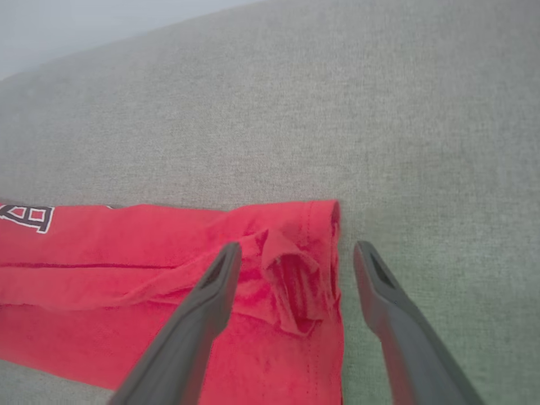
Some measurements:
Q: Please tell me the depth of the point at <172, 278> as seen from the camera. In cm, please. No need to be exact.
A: roughly 17 cm
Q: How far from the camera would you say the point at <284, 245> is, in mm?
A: roughly 140 mm
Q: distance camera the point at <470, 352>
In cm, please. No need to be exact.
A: roughly 13 cm
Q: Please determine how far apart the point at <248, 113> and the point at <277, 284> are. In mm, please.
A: roughly 139 mm
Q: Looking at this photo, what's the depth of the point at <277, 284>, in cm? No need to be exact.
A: roughly 14 cm
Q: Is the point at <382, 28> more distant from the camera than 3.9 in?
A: yes
